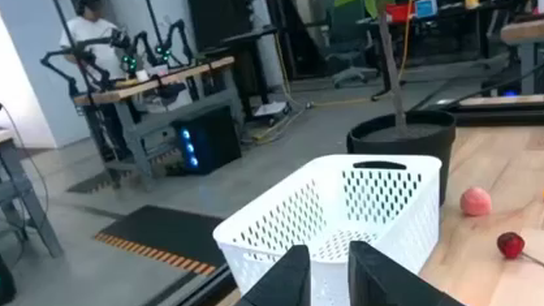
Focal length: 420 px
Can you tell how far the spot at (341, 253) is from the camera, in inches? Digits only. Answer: 17.3
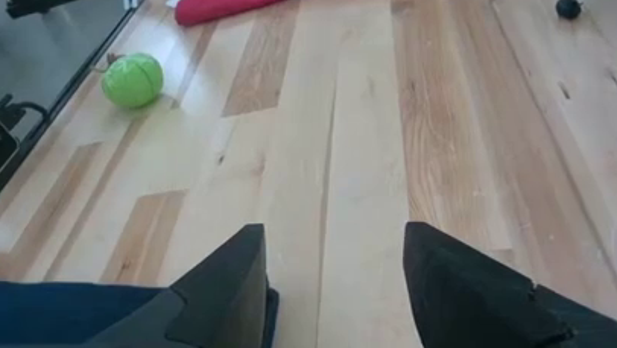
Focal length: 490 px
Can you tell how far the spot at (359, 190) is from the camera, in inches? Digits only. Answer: 10.8
